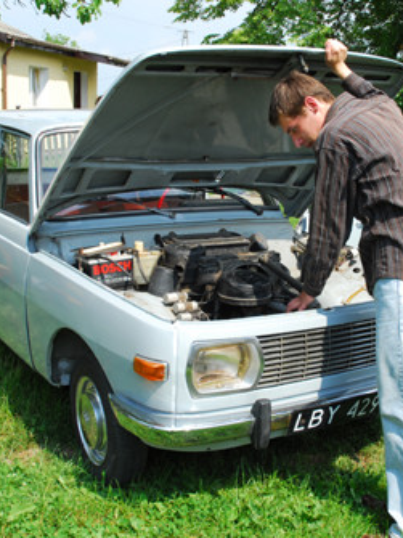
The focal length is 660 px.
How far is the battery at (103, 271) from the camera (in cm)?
374.2
